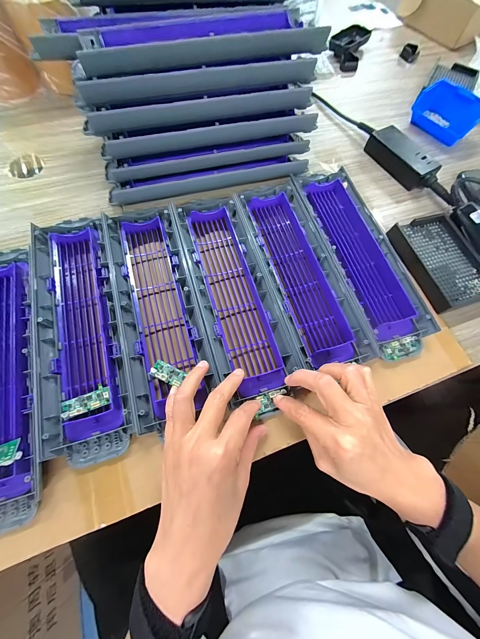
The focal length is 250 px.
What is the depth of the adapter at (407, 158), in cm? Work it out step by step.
Endpoints: (368, 137), (425, 186)
Real size ≈ 12.3 cm
Size in the image = √((425 − 368)² + (186 − 137)²) = 75 px
Distance from the camera = focal length × real size ÷ size in the image = 250 × 12.3 ÷ 75 = 41.0 cm
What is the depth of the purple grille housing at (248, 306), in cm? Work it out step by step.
Endpoints: (177, 207), (268, 410)
Real size ≈ 27.0 cm
Size in the image = √((268 − 177)² + (410 − 207)²) = 222 px
Distance from the camera = focal length × real size ÷ size in the image = 250 × 27.0 ÷ 222 = 30.4 cm
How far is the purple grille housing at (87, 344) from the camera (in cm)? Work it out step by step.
Endpoints: (74, 221), (89, 466)
Real size ≈ 27.6 cm
Size in the image = √((89 − 74)² + (466 − 221)²) = 245 px
Distance from the camera = focal length × real size ÷ size in the image = 250 × 27.6 ÷ 245 = 28.2 cm
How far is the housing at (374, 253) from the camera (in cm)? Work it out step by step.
Endpoints: (318, 174), (415, 355)
Real size ≈ 27.5 cm
Size in the image = √((415 − 318)² + (355 − 174)²) = 205 px
Distance from the camera = focal length × real size ÷ size in the image = 250 × 27.5 ÷ 205 = 33.5 cm
